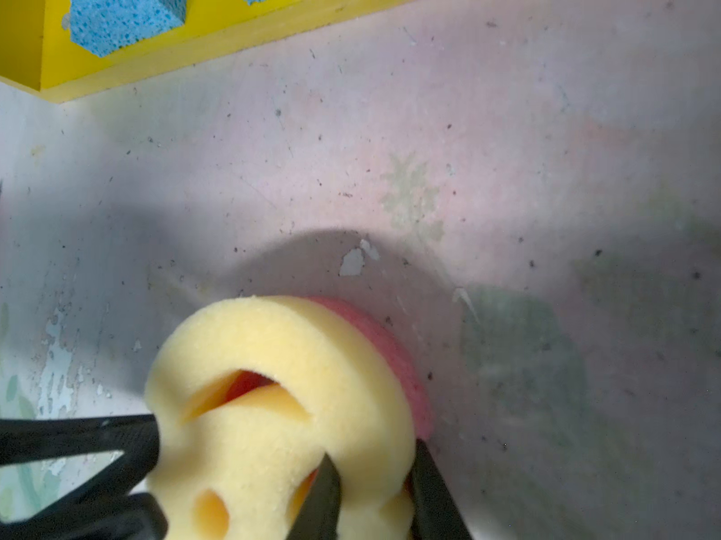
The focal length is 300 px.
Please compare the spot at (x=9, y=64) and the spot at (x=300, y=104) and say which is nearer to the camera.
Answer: Should be the spot at (x=300, y=104).
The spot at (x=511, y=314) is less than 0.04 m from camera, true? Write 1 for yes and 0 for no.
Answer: 0
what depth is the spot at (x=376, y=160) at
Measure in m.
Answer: 0.12 m from the camera.
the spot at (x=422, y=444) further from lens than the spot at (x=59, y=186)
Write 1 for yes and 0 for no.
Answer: 0
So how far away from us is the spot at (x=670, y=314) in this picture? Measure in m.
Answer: Estimated at 0.08 m.
